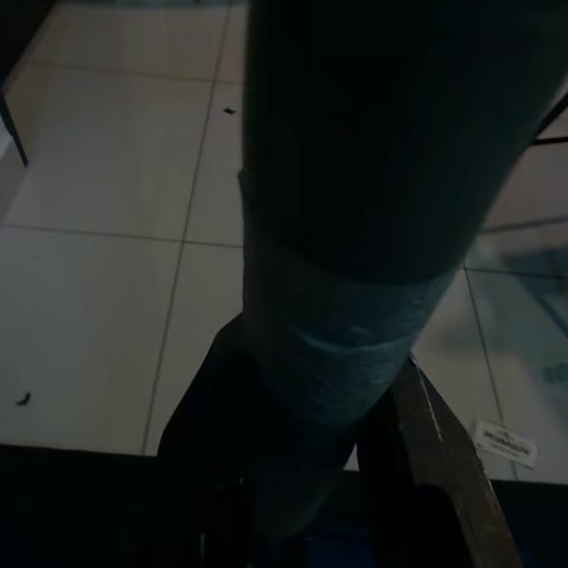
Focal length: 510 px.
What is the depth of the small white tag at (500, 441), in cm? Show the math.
Physical size ≈ 9.7 cm
Opposite edges: (474, 432), (536, 454)
Apparent size = √((536 − 474)² + (454 − 432)²) = 66 px
Depth = focal length × physical size ÷ apparent size = 510 × 9.7 ÷ 66 = 75.0 cm
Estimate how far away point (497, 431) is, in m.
0.784
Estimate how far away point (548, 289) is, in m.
0.966
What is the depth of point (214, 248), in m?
0.922
